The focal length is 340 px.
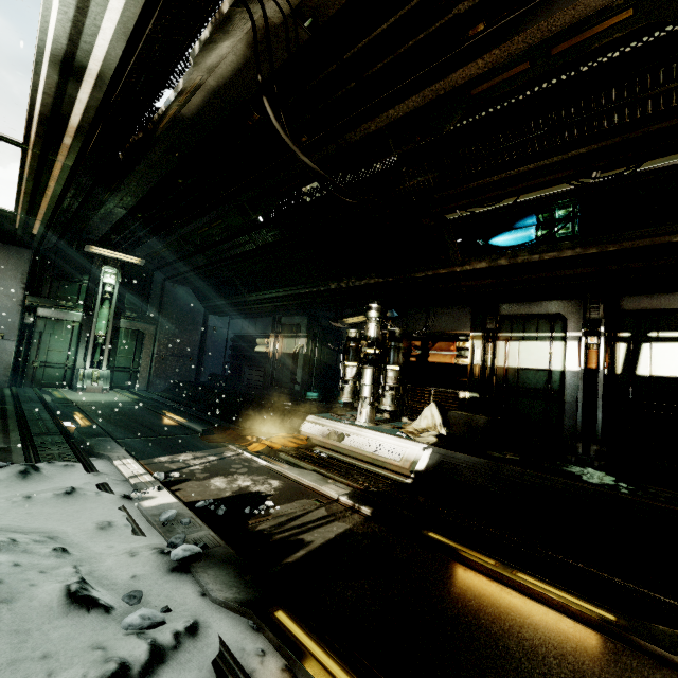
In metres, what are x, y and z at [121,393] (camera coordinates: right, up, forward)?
(-6.85, -1.72, 10.66)

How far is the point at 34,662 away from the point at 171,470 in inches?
122

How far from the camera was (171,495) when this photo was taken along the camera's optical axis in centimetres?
343

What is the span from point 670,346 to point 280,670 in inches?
243

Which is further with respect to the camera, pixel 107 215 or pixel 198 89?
pixel 107 215

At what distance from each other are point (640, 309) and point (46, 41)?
25.4 feet

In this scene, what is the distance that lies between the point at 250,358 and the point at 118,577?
11.0m

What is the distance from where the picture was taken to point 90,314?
36.0 feet

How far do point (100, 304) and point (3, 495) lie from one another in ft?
31.4

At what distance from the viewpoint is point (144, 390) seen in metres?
12.1

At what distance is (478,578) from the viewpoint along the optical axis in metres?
2.59

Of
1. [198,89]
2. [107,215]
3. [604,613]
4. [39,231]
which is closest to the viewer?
[604,613]

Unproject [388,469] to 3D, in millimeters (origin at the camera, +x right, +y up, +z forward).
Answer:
(763, -2026, 5250)

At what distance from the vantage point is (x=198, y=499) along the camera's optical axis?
138 inches

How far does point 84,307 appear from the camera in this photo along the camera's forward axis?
1086 cm

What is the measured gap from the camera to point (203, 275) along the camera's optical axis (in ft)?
36.3

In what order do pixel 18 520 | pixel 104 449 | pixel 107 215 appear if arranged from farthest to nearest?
pixel 107 215, pixel 104 449, pixel 18 520

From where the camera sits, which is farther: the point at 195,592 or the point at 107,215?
the point at 107,215

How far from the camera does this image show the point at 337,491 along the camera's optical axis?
403 centimetres

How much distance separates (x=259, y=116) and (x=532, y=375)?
594 centimetres

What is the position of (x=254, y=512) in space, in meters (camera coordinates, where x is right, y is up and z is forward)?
(-0.82, -1.69, 3.31)

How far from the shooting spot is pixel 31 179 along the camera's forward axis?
18.3ft

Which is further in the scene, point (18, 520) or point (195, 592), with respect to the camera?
point (18, 520)
